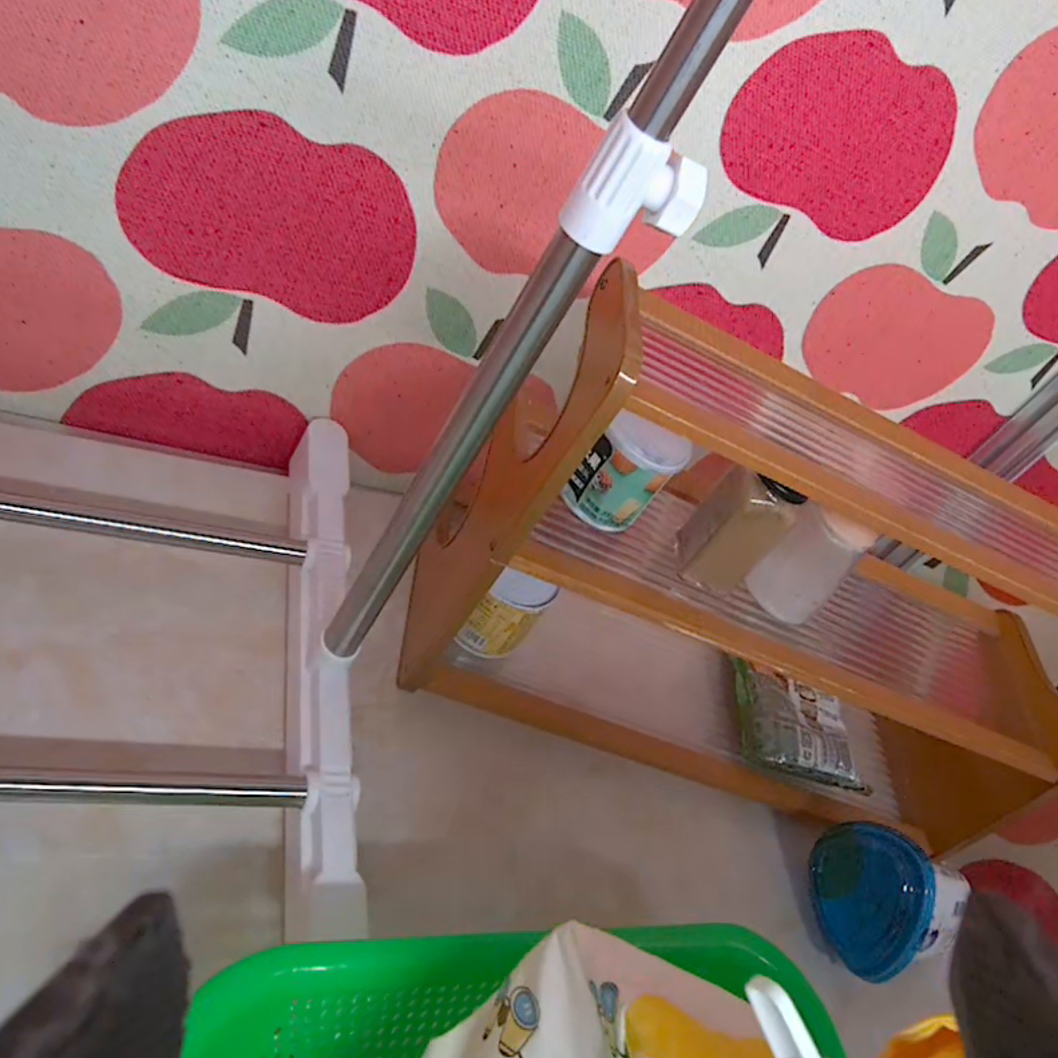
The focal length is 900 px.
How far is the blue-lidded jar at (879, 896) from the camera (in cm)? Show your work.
Real size ≈ 9.9 cm
Edges: (836, 959), (915, 844)
Apparent size = √((915 - 836)² + (959 - 844)²) = 140 px
Depth = focal length × real size / apparent size = 900 × 9.9 / 140 = 63.6 cm
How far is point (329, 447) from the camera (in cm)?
67.5
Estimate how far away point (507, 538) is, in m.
0.518
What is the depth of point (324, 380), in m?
0.670
